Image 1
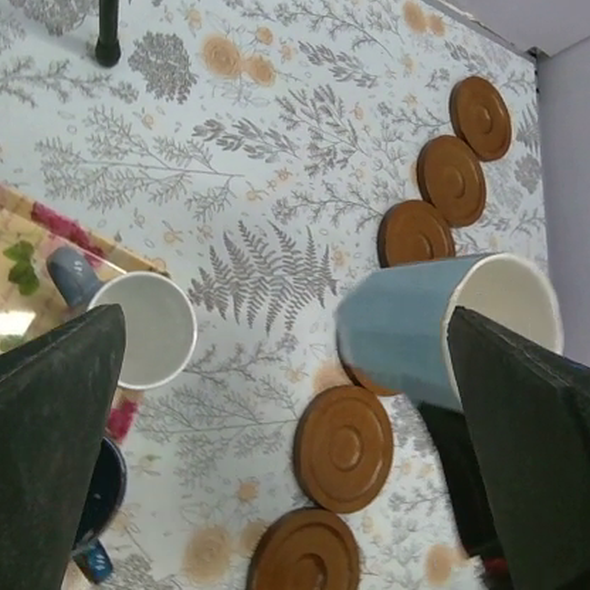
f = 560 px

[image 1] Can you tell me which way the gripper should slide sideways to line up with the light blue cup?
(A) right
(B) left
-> A
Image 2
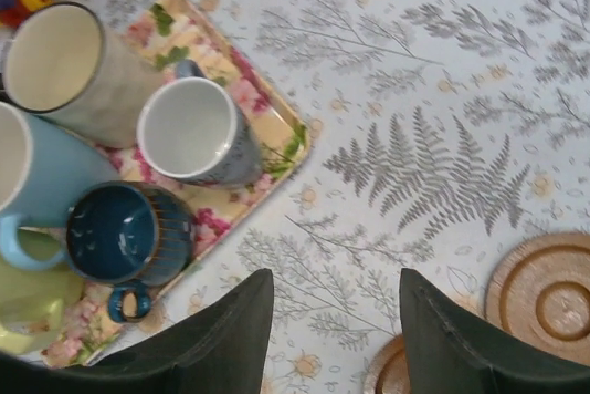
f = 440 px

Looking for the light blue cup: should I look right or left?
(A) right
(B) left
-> B
